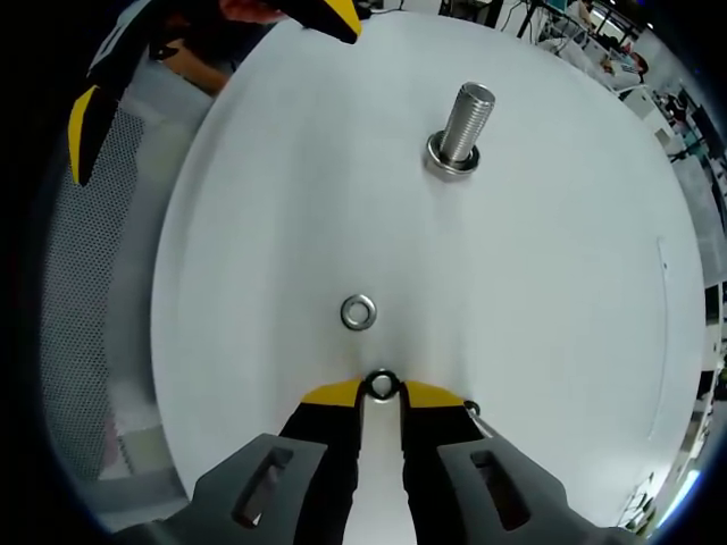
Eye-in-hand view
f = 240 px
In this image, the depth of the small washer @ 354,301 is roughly 13.1 centimeters.
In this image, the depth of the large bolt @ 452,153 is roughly 12.6 centimeters.
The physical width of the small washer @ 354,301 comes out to 1.9 centimeters.
